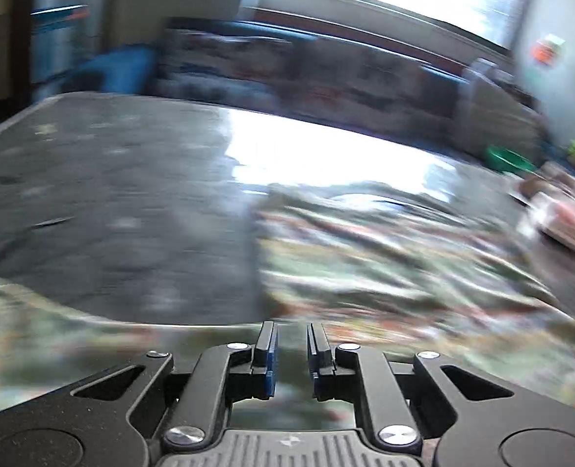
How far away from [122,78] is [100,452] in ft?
4.957

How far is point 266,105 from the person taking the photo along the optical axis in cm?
162.9

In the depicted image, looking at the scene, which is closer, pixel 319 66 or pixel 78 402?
pixel 78 402

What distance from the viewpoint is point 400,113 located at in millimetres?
1799

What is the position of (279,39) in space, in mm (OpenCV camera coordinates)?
(-43, -975, 1661)

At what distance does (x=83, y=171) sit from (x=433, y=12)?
2.946m

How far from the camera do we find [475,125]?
1.804 meters

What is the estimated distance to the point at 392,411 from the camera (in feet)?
0.219

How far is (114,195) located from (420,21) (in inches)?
107.30

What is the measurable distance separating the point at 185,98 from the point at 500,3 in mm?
2702

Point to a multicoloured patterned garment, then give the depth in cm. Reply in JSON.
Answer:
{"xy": [388, 261], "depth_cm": 34.9}

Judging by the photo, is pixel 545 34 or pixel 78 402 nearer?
pixel 78 402

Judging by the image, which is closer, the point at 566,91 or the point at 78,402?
the point at 78,402

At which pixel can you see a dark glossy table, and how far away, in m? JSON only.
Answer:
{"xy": [118, 172], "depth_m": 0.380}

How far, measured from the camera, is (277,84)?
1.734 metres

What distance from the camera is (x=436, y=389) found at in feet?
0.244

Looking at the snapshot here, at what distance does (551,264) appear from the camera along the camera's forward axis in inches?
16.47

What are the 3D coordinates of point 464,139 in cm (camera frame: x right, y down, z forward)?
(99.2, -53.5, 184.3)

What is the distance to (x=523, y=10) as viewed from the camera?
7.211ft
